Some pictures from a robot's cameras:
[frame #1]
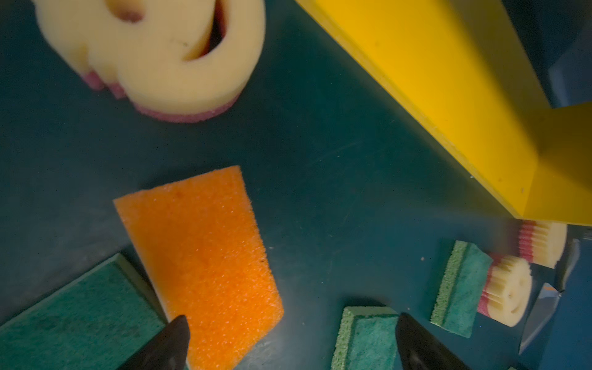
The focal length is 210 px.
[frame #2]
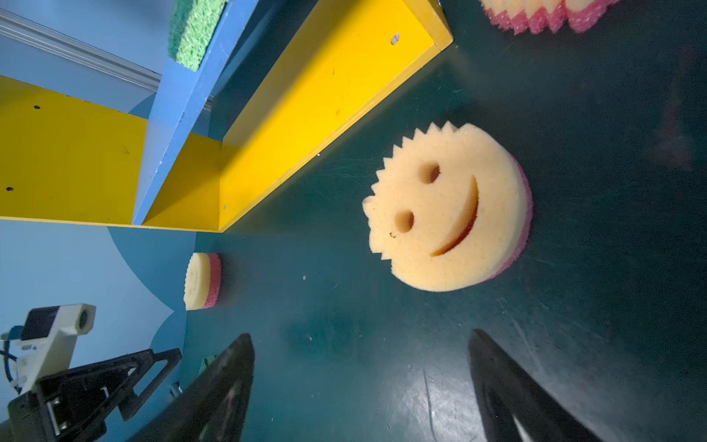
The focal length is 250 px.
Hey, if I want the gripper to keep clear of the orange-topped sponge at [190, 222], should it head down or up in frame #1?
down

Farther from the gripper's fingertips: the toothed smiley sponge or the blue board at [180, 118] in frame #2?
the blue board

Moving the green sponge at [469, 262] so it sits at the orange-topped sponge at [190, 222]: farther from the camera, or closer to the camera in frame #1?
closer

